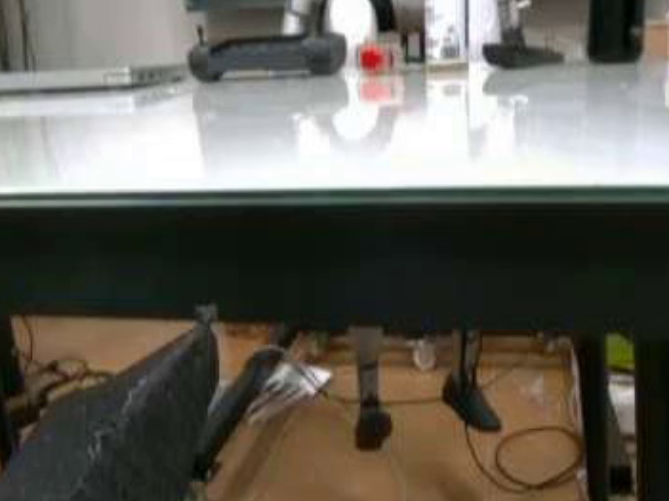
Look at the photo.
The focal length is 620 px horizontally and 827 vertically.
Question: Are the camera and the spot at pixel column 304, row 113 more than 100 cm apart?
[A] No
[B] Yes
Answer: A

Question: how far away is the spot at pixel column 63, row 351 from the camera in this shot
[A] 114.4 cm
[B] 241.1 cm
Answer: B

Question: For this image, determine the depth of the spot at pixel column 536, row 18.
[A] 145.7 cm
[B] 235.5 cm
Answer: B

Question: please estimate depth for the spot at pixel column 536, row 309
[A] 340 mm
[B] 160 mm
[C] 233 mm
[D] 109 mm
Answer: C

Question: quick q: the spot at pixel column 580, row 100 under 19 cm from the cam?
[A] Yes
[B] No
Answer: B

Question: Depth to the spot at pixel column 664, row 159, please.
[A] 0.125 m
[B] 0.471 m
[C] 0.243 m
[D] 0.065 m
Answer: C

